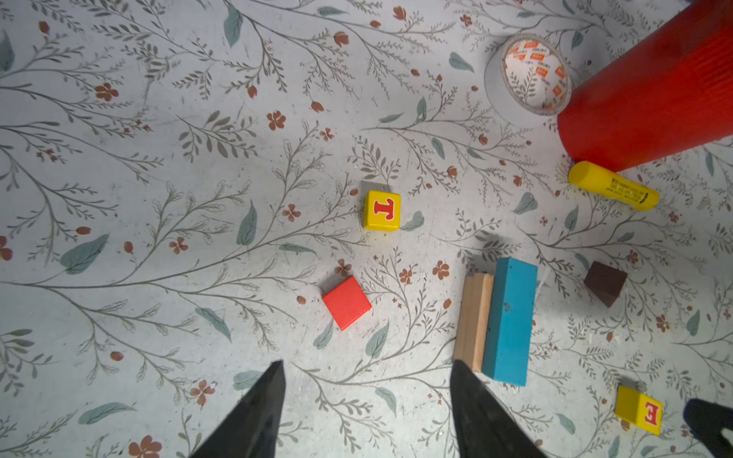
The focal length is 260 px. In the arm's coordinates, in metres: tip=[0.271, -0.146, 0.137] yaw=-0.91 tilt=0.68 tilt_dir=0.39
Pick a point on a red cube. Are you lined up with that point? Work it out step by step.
Red cube: pixel (346, 302)
Going straight down, the gripper lands at: (332, 323)
Gap right in the picture ≈ 0.010 m
Gap up in the picture ≈ 0.016 m
Picture right, in the arm's axes = (cos(yaw), sin(yaw)) = (cos(-0.91), sin(-0.91)) = (0.614, -0.790)
Picture up, in the arm's axes = (-sin(yaw), cos(yaw)) = (0.790, 0.614)
Move = gap right × picture right + gap up × picture up = 0.010 × (0.614, -0.790) + 0.016 × (0.790, 0.614) = (0.019, 0.002) m
Goal = tip + move = (0.271, -0.146) + (0.019, 0.002) = (0.290, -0.144) m
Length of the move = √(0.019² + 0.002²) = 0.019 m
Lined up (within 0.02 m)? 0.019 < 0.02, so yes
